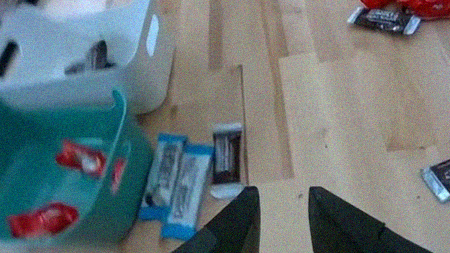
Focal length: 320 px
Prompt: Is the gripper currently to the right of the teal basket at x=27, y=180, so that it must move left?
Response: Yes.

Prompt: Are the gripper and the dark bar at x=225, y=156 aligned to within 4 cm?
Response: No.

